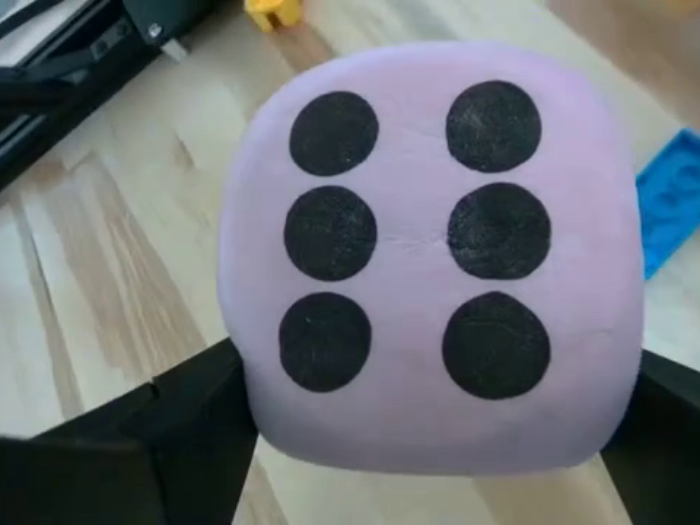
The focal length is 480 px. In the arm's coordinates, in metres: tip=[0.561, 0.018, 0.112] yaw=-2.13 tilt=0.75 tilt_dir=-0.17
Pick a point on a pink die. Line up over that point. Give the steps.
Pink die: pixel (429, 285)
Spot straight below the gripper: (428, 346)
Gap right in the image ≈ 0.008 m
Gap up in the image ≈ 0.005 m
Image right, in the arm's axes = (cos(yaw), sin(yaw)) = (cos(-2.13), sin(-2.13)) = (-0.531, -0.848)
Image up, in the arm's axes = (-sin(yaw), cos(yaw)) = (0.848, -0.531)
Move = gap right · image right + gap up · image up = 0.008 · (-0.531, -0.848) + 0.005 · (0.848, -0.531) = (0.000, -0.009) m
Goal = tip + move = (0.561, 0.018) + (0.000, -0.009) = (0.561, 0.009) m
Length of the move = √(0.000² + (-0.009)²) = 0.009 m
Lined up to begin with (within 0.02 m)? 0.009 < 0.02, so yes
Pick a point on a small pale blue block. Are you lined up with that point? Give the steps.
Small pale blue block: pixel (694, 172)
Spot straight below the gripper: (428, 346)
Gap right in the image ≈ 0.092 m
Gap up in the image ≈ 0.086 m
Image right, in the arm's axes = (cos(yaw), sin(yaw)) = (cos(-2.13), sin(-2.13)) = (-0.531, -0.848)
Image up, in the arm's axes = (-sin(yaw), cos(yaw)) = (0.848, -0.531)
Move = gap right · image right + gap up · image up = 0.092 · (-0.531, -0.848) + 0.086 · (0.848, -0.531) = (0.024, -0.124) m
Goal = tip + move = (0.561, 0.018) + (0.024, -0.124) = (0.585, -0.106) m
Length of the move = √(0.024² + (-0.124)²) = 0.126 m
Lined up (within 0.02 m)? 0.126 ≥ 0.02, so no
